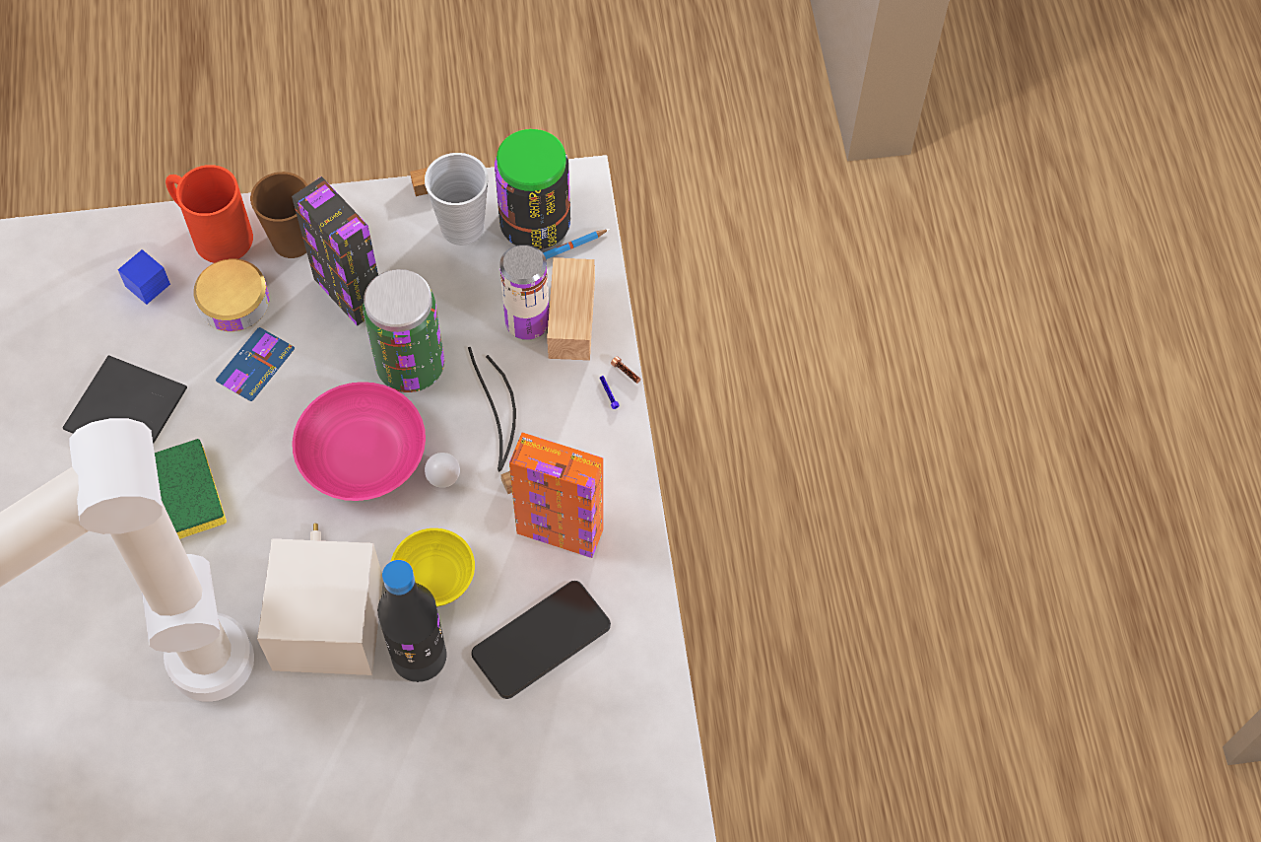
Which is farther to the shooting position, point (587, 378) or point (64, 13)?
point (64, 13)

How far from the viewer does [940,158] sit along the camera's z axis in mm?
3446

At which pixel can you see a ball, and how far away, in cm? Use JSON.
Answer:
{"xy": [441, 469], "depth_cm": 205.3}

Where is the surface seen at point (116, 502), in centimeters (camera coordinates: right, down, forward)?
(-43.1, 6.8, 153.5)

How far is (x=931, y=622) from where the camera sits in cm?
301.8

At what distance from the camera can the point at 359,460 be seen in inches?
82.46

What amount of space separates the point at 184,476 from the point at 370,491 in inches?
8.25

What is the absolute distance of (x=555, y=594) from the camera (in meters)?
2.02

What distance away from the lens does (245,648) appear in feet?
6.42

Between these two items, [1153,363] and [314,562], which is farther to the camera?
[1153,363]

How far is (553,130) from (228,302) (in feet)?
4.63

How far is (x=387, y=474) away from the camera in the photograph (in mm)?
2086

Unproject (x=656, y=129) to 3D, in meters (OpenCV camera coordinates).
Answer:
(0.049, -0.552, 3.469)

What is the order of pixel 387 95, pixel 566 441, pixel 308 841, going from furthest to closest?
pixel 387 95, pixel 566 441, pixel 308 841

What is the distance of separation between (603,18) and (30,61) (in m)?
1.11

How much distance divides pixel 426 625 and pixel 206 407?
0.45 metres

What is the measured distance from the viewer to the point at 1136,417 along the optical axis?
10.491ft

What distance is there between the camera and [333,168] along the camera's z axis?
11.219 feet

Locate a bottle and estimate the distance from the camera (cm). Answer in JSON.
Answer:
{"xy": [411, 624], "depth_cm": 184.4}
